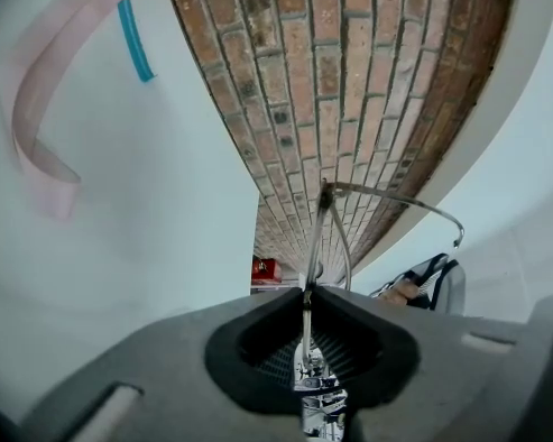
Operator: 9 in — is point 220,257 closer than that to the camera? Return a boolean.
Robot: False
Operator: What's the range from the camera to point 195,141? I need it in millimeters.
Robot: 311 mm
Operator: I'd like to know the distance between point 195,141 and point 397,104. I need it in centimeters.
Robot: 48.4 cm
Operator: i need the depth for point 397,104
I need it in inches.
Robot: 11.8 in
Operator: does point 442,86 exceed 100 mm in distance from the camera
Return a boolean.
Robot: True
